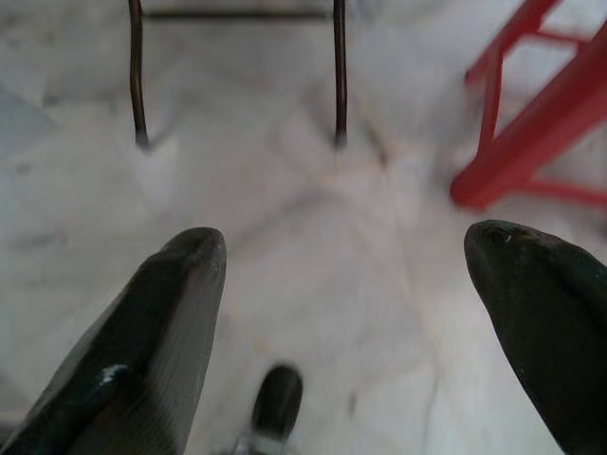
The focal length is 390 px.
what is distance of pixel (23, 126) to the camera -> Looks like 84.3 cm.
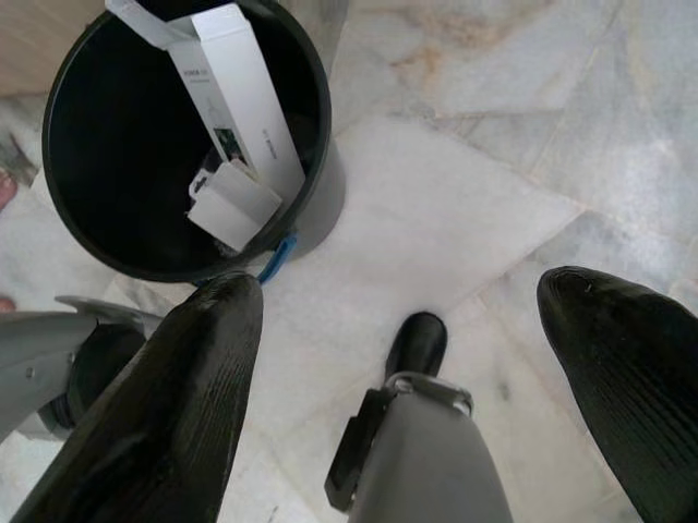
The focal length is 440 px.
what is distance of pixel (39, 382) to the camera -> Looks like 27.0 cm.
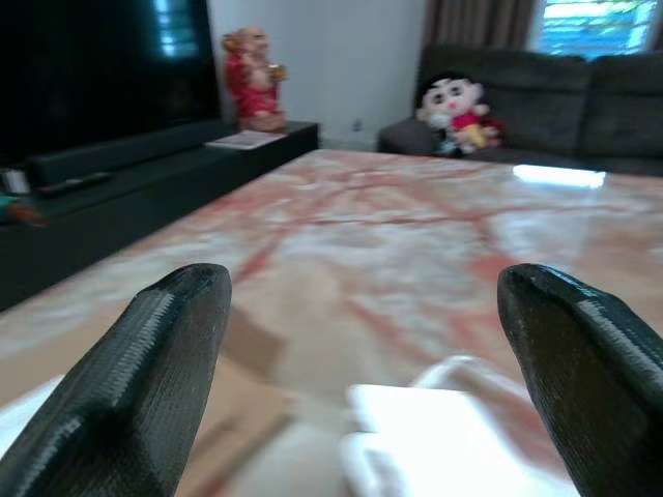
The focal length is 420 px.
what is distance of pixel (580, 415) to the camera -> Looks like 7.1 cm.
